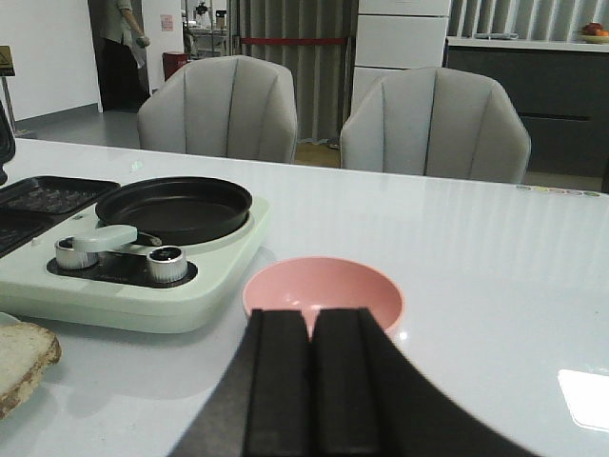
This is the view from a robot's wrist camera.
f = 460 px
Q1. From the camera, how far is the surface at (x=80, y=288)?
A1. About 38.4 centimeters.

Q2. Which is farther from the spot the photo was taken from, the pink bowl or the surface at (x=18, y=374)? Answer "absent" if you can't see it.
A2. The pink bowl.

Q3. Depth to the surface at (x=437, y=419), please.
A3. About 7.1 centimeters.

